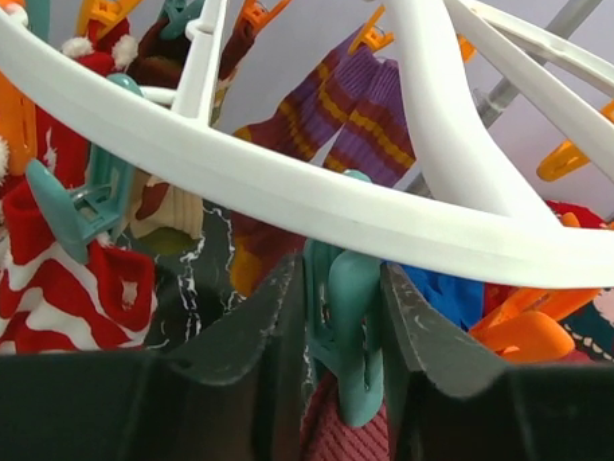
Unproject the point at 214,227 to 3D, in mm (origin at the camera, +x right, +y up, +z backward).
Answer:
(-120, 4, -702)

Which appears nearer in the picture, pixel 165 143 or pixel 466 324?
pixel 165 143

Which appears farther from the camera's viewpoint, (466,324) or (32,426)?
(466,324)

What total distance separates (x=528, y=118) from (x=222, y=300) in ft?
1.75

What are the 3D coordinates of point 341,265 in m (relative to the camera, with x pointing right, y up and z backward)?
(0.009, -0.009, -0.136)

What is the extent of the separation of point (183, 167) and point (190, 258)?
0.55m

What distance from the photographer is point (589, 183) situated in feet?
3.04

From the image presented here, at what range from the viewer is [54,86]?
138mm

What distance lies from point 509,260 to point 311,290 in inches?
2.07

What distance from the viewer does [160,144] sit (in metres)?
0.12

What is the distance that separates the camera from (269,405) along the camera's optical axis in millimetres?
72

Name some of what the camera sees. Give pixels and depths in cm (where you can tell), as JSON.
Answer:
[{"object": "hanger", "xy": [328, 199]}, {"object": "teal clip", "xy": [351, 354], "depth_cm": 14.3}]

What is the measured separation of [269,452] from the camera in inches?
2.86

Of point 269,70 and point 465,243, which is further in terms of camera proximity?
point 269,70

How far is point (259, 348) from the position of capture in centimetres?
8.2

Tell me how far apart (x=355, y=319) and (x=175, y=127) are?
6.6 cm

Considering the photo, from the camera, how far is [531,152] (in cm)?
84.4

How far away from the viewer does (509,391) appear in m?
0.04
